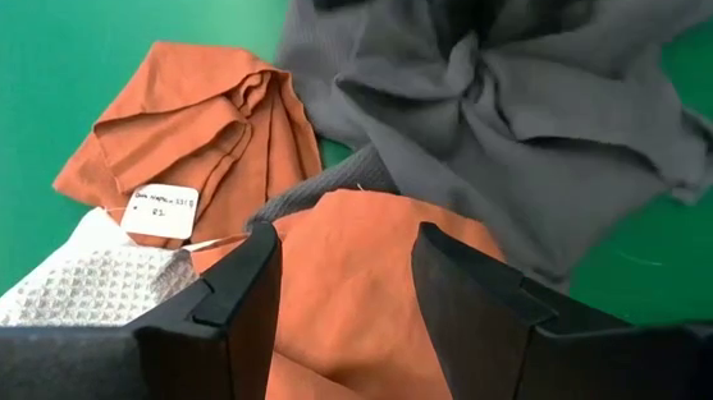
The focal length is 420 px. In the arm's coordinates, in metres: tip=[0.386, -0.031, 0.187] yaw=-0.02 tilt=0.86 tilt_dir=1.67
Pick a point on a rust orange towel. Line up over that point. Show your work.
Rust orange towel: at (368, 258)
Where the gripper would land: (358, 309)
Offset right in the image: about 0.006 m
Offset up in the image: about 0.020 m
Image right, in the arm's axes = (cos(yaw), sin(yaw)) = (cos(-0.02), sin(-0.02)) = (1.000, -0.020)
Image up, in the arm's axes = (-sin(yaw), cos(yaw)) = (0.020, 1.000)
Move = offset right * image right + offset up * image up = 0.006 * (1.000, -0.020) + 0.020 * (0.020, 1.000) = (0.006, 0.020) m
Goal = tip + move = (0.386, -0.031) + (0.006, 0.020) = (0.392, -0.011) m
Distance to move = sqrt(0.006^2 + 0.020^2) = 0.021 m
Already lined up (within 0.02 m)? 0.021 >= 0.02, so no
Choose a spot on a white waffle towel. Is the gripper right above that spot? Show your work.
White waffle towel: at (86, 285)
Where the gripper would land: (358, 309)
Offset right in the image: about -0.173 m
Offset up in the image: about 0.029 m
Image right, in the arm's axes = (cos(yaw), sin(yaw)) = (cos(-0.02), sin(-0.02)) = (1.000, -0.020)
Image up, in the arm's axes = (-sin(yaw), cos(yaw)) = (0.020, 1.000)
Move = offset right * image right + offset up * image up = -0.173 * (1.000, -0.020) + 0.029 * (0.020, 1.000) = (-0.172, 0.032) m
Goal = tip + move = (0.386, -0.031) + (-0.172, 0.032) = (0.214, 0.001) m
Distance to move = sqrt((-0.172)^2 + 0.032^2) = 0.175 m
Lined up (within 0.02 m)? 0.175 >= 0.02, so no
